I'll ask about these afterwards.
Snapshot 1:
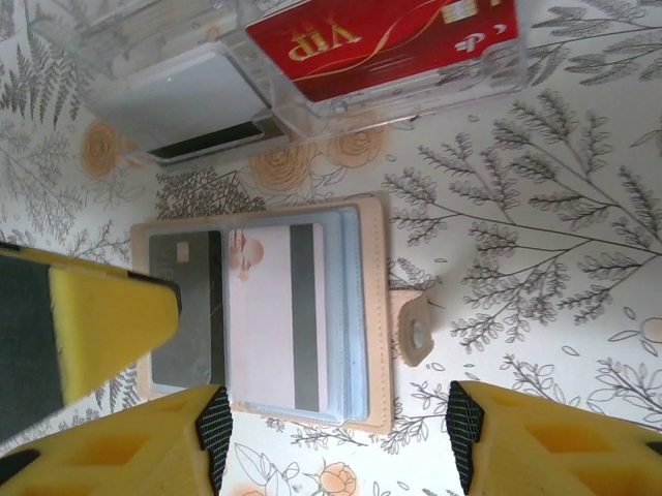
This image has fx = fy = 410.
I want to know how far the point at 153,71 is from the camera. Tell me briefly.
It's roughly 17.5 centimetres from the lens.
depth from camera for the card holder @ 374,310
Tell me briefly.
Roughly 17.7 centimetres.
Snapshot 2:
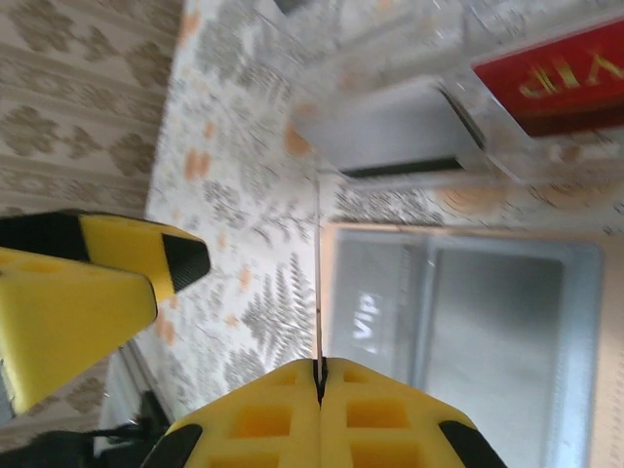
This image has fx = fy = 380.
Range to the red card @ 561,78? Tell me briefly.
Roughly 11.6 centimetres.
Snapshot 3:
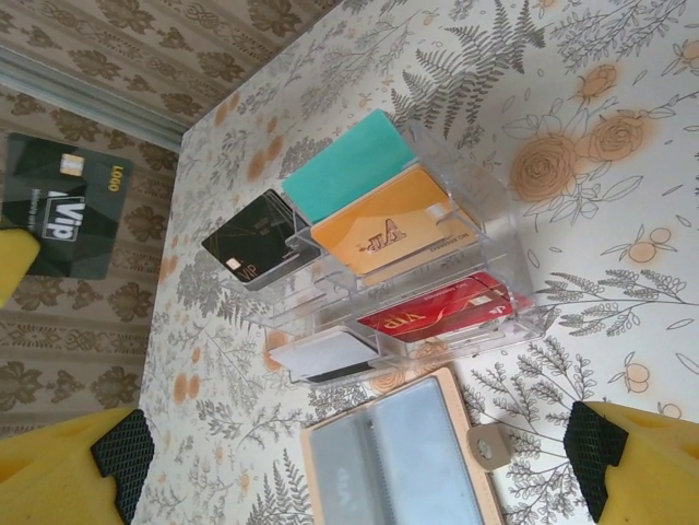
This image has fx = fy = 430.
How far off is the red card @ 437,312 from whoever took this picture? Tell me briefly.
Looks like 25.7 centimetres.
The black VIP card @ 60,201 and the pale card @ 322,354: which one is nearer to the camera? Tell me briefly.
The black VIP card is closer.
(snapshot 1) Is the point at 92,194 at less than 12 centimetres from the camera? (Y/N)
N.
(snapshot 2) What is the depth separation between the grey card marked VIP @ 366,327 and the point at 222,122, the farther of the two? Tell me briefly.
19.3 centimetres.
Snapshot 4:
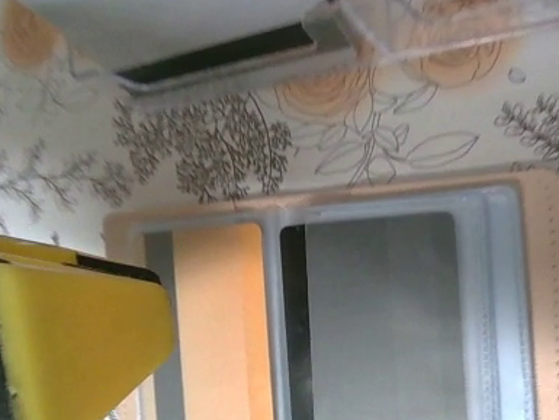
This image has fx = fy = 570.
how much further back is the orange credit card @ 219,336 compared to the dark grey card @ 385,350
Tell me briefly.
About 3.0 centimetres.
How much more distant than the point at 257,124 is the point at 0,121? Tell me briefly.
Around 7.5 centimetres deeper.
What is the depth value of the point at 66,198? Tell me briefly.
Estimated at 24.1 centimetres.
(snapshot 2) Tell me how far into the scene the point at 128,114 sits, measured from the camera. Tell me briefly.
The point at 128,114 sits about 58.6 centimetres away.
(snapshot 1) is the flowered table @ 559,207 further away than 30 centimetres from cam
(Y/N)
N.
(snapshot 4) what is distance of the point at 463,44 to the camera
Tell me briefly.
15.5 centimetres.
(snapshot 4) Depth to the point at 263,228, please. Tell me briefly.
Its depth is about 17.7 centimetres.
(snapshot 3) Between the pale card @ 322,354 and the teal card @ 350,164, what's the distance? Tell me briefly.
Estimated: 14.4 centimetres.
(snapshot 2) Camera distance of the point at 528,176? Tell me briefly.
15.6 centimetres, roughly.
